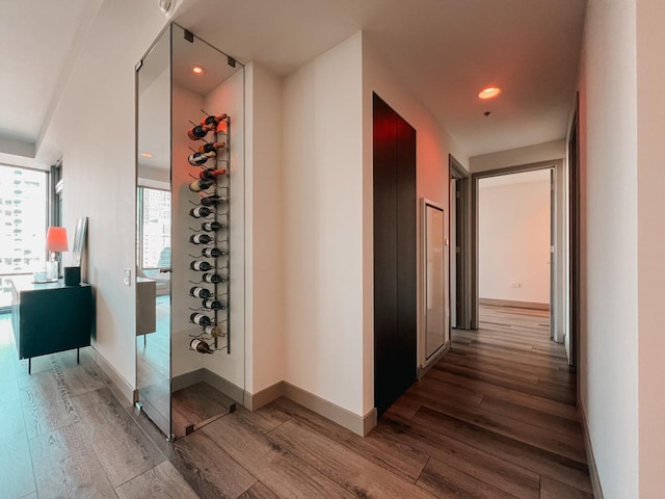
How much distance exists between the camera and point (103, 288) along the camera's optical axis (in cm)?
267

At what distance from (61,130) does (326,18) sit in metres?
3.81

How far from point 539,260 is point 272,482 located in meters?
6.51

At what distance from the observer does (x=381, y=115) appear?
201 cm

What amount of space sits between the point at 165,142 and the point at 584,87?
2.69 metres

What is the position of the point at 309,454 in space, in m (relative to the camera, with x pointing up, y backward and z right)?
(-1.18, -1.58, -0.13)

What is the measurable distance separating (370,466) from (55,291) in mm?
3342

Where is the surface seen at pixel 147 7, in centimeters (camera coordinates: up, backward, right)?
(155, -176, -119)

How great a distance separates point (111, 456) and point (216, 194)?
1.76 metres

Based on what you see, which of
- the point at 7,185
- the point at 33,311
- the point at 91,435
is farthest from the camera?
the point at 7,185

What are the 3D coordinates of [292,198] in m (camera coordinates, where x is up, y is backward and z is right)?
(0.41, -2.18, -0.32)

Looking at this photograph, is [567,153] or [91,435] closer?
[91,435]

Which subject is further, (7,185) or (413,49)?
(7,185)

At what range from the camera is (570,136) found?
2660 mm

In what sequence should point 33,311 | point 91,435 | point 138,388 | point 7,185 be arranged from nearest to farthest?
1. point 91,435
2. point 138,388
3. point 33,311
4. point 7,185

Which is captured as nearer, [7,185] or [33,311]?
[33,311]

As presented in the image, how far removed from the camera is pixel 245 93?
81.7 inches

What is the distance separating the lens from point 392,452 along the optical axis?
5.25 ft

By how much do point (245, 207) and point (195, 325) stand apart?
39.2 inches

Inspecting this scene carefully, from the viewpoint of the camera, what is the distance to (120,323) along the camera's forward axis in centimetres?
233

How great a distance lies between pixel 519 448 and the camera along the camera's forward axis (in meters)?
1.65

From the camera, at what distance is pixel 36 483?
4.53 feet

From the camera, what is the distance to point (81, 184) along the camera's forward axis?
3.18 meters
